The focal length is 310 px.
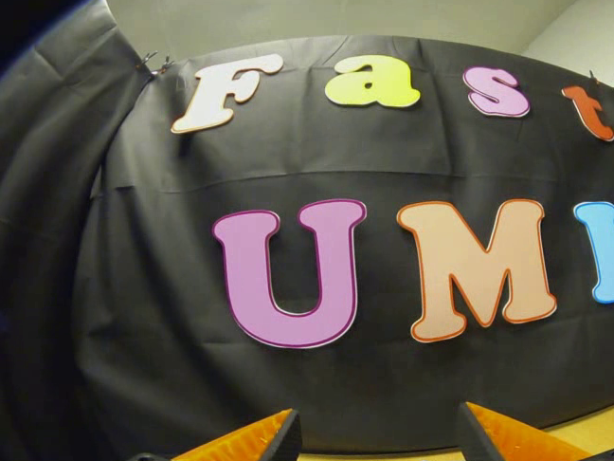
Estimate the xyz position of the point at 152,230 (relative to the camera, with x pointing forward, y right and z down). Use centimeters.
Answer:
(63.9, -36.1, -1.2)

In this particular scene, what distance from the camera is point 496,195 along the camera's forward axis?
57.1 centimetres

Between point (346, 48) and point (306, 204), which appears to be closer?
point (306, 204)

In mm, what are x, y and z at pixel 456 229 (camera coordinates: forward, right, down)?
(559, 298, -10)

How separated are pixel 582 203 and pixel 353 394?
2.479ft

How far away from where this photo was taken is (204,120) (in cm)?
72.3

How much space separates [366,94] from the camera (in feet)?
2.262

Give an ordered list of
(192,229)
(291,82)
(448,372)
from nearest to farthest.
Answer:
(448,372) → (192,229) → (291,82)

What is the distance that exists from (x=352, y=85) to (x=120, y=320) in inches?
33.06

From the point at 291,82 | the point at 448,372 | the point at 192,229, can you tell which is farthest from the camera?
the point at 291,82

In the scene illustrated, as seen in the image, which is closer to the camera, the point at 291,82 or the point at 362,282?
the point at 362,282

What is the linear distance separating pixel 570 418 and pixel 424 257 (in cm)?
59.2

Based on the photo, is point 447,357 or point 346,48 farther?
point 346,48

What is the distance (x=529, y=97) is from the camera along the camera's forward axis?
64.8 cm

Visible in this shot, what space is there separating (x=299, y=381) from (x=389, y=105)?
0.737m

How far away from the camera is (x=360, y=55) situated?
74.9 centimetres

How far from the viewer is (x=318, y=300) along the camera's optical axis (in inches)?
22.34

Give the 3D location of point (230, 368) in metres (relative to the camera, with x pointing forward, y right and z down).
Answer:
(0.562, -0.175, 0.314)

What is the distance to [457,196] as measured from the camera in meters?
0.589

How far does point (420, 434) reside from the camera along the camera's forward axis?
0.469 metres

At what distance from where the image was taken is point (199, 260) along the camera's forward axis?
2.047 ft

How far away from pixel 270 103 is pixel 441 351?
2.509 feet

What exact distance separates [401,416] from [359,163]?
24.33 inches
